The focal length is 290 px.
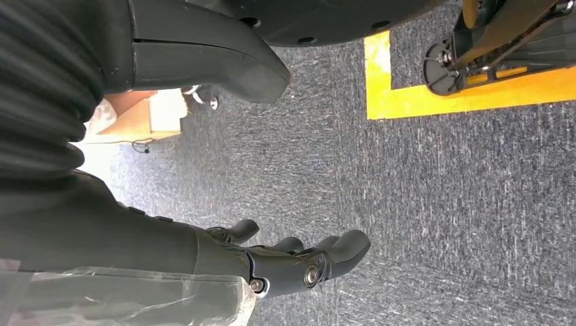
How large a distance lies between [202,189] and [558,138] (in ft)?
4.279

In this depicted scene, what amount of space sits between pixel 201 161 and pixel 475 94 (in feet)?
3.834

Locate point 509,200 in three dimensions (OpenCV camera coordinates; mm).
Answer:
(409, 62, 531)

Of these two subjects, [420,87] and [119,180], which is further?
[119,180]

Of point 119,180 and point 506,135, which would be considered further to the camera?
point 119,180

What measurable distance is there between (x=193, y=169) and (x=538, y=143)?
1.345m

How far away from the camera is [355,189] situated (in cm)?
78.1

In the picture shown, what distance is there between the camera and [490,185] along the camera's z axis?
55.2cm

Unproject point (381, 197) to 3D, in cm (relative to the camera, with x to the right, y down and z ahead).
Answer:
(23.5, 7.5, 72.7)

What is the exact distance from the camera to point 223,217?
130.7cm

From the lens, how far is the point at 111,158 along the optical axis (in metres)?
2.566

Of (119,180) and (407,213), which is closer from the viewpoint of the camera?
(407,213)

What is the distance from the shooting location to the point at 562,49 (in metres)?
0.446

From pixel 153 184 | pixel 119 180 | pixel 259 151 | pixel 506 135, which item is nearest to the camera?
pixel 506 135

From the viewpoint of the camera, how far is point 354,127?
76.2 centimetres

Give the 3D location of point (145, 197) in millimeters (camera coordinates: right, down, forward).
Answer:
(-1029, 220, 2124)

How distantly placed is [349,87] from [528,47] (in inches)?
14.66

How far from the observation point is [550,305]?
502mm

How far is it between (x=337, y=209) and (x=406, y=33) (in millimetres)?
472

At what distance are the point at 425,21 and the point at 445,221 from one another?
1.391ft

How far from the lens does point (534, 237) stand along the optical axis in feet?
1.670

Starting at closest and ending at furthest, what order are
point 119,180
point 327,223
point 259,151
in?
point 327,223 → point 259,151 → point 119,180

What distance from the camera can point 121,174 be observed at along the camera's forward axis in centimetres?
257.3
